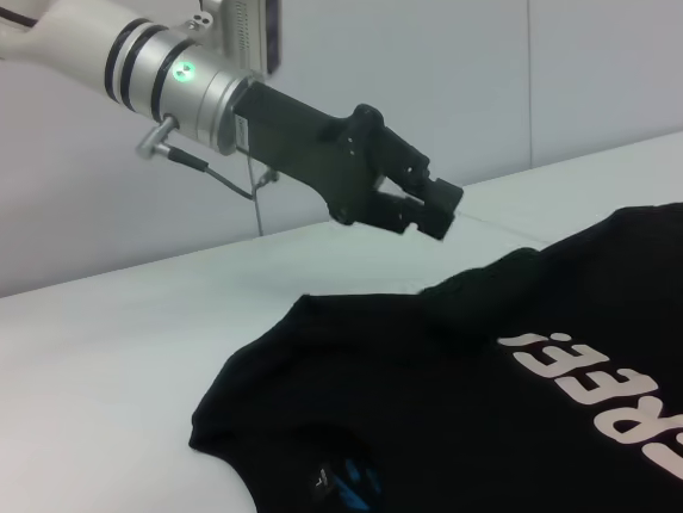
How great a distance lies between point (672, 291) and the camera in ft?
1.741

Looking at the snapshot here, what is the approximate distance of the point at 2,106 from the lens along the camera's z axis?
2.221ft

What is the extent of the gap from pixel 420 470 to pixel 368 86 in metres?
0.561

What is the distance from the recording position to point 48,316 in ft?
2.108

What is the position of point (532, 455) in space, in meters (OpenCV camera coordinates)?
(0.096, 0.100, 0.364)

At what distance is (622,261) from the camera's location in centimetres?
59.3

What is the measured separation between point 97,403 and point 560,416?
291mm

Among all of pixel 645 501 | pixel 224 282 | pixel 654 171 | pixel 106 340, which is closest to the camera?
pixel 645 501

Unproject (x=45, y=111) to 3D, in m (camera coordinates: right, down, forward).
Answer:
(-0.279, -0.137, 0.694)

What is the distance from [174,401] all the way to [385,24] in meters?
0.524

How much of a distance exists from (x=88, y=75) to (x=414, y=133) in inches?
18.75

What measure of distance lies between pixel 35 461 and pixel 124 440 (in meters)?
0.049

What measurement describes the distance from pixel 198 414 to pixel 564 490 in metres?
0.212

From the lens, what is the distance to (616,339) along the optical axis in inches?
18.56

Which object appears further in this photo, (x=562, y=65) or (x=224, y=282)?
(x=562, y=65)

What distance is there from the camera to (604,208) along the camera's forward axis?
2.475 ft

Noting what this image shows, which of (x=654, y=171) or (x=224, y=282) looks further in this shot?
(x=654, y=171)

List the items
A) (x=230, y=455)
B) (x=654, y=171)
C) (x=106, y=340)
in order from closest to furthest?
(x=230, y=455)
(x=106, y=340)
(x=654, y=171)

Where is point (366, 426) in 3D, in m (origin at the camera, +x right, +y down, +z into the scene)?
(0.014, 0.094, 0.399)

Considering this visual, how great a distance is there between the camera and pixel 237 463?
1.257ft

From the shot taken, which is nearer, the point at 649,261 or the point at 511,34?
the point at 649,261

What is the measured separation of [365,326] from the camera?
0.516 meters

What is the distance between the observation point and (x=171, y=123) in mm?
478
